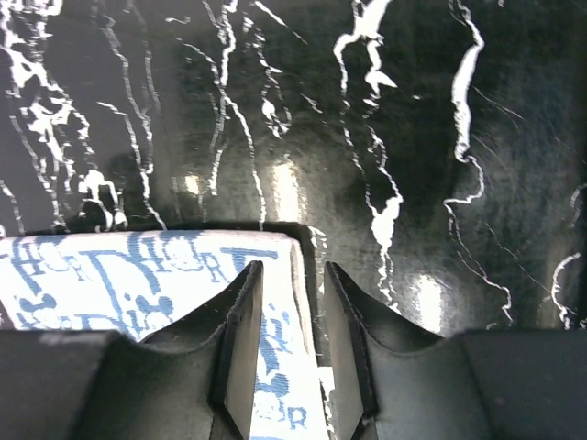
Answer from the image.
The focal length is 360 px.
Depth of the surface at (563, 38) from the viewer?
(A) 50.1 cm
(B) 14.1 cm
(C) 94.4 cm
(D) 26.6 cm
B

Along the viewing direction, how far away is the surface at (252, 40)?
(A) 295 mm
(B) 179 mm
B

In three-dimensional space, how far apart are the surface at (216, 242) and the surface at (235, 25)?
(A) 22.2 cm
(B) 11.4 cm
B

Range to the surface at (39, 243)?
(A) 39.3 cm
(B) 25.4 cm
B

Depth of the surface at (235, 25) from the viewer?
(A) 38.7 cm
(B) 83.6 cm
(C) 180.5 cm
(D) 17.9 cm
D

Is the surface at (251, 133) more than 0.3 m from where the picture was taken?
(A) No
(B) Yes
A

